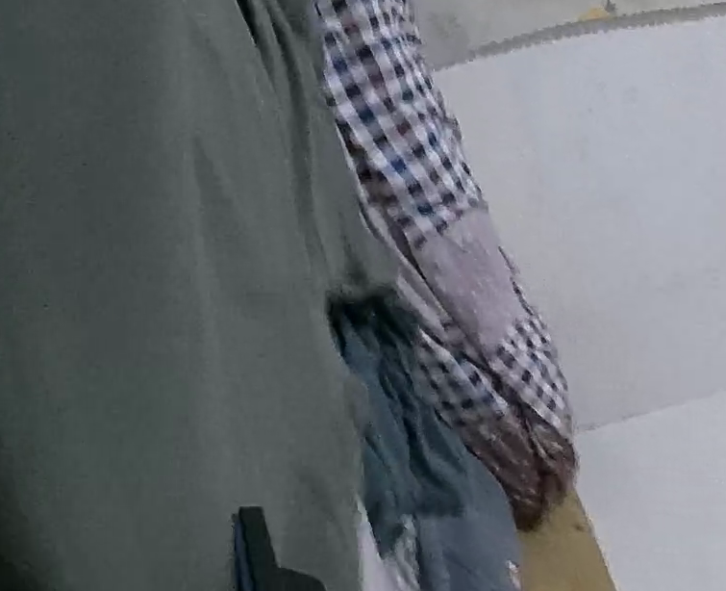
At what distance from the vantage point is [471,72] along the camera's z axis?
4.637 feet

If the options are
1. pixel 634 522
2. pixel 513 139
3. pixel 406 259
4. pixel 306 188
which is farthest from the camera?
pixel 513 139

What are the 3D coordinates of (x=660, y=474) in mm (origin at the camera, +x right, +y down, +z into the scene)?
(822, 424, 1392)

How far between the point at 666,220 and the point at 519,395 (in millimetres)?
790

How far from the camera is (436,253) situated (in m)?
1.028

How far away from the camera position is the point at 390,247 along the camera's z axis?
102.0 cm

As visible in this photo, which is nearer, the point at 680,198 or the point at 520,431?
the point at 520,431

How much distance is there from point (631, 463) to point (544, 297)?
50.6cm

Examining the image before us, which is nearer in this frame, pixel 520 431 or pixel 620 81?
pixel 520 431

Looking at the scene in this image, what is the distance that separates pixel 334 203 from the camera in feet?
1.490

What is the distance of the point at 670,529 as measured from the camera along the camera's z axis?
46.83 inches

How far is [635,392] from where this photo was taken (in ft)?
5.407

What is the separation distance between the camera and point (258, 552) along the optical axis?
0.328ft

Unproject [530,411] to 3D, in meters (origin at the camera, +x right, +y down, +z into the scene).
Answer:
(0.341, 0.215, 1.136)

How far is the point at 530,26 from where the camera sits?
4.533 ft

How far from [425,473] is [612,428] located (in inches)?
51.63

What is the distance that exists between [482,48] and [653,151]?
53.3 centimetres

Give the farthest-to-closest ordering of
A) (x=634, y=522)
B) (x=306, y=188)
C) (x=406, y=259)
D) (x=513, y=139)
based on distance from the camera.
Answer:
(x=513, y=139) → (x=634, y=522) → (x=406, y=259) → (x=306, y=188)

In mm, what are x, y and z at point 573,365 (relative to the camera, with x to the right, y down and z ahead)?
(612, 177, 1620)

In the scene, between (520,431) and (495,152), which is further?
(495,152)

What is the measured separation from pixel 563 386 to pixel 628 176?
0.624m

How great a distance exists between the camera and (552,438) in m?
1.158

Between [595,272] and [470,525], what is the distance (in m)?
0.893
